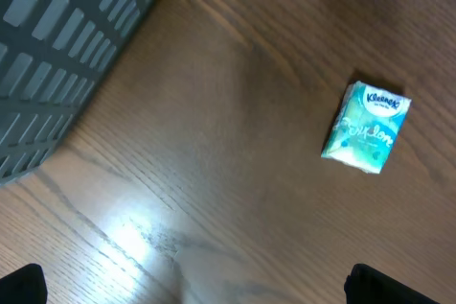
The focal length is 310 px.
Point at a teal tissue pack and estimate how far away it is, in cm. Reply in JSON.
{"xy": [375, 108], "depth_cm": 28.0}
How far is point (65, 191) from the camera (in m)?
0.339
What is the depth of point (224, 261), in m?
0.335
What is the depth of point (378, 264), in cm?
32.5
